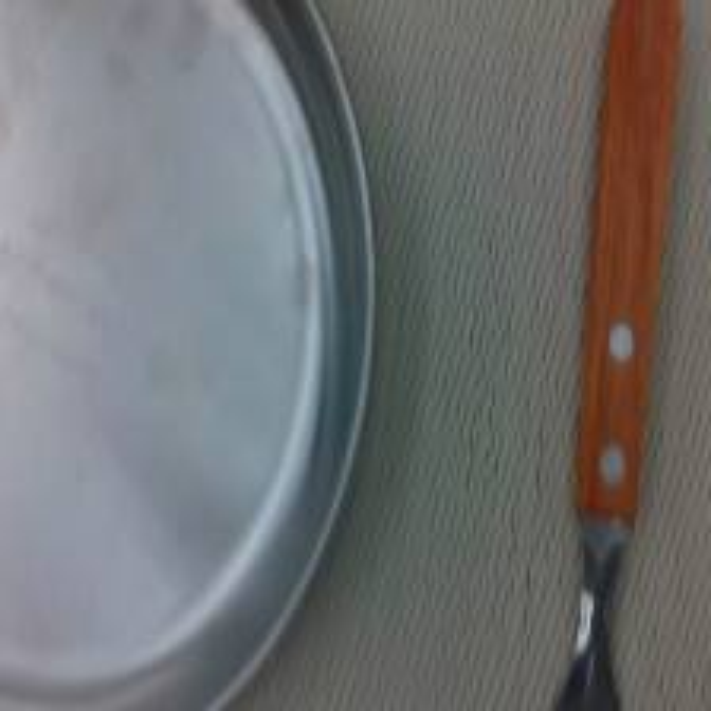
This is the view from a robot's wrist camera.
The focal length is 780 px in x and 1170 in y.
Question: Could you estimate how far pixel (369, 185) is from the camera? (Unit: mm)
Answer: 214

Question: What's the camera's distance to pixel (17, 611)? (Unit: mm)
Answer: 208

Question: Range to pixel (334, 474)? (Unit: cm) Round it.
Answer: 21

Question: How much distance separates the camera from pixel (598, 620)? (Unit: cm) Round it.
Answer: 21

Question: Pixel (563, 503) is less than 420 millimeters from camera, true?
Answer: Yes.

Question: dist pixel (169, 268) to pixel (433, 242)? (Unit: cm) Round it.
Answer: 7

